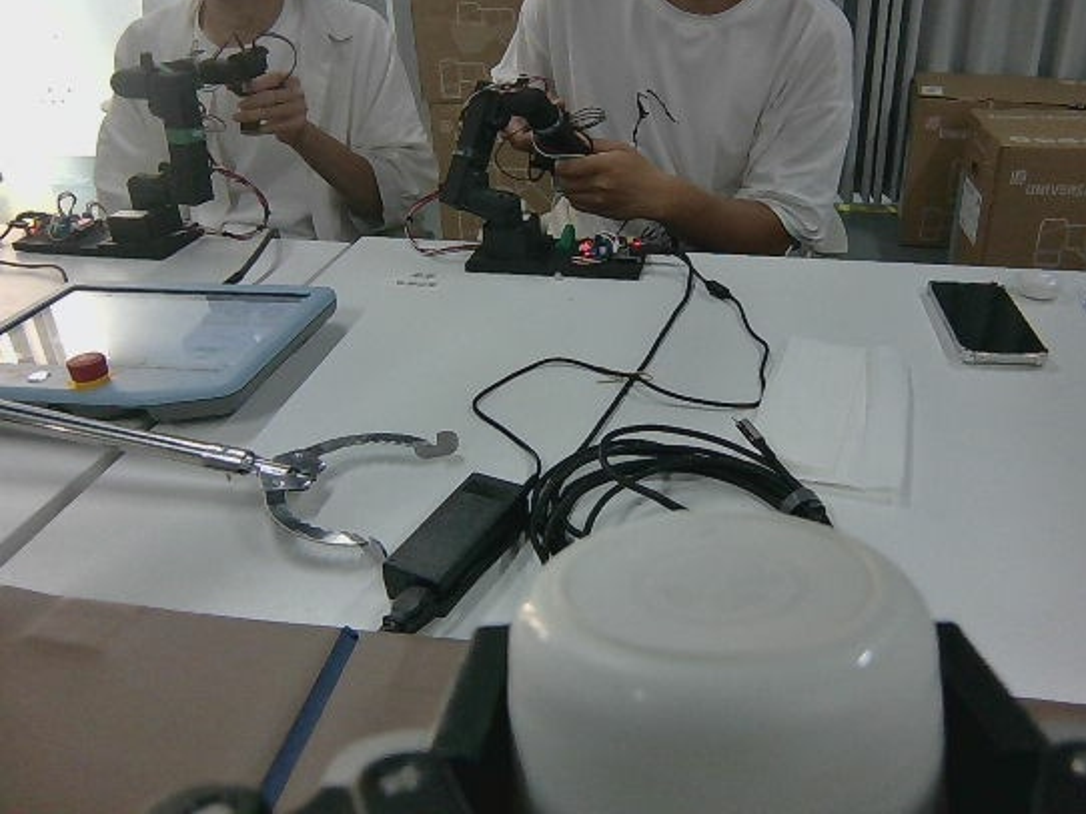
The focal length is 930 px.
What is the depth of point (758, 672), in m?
0.108
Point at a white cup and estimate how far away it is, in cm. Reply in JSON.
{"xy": [710, 662], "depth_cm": 10.9}
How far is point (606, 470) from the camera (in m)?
0.690
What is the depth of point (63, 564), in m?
0.624
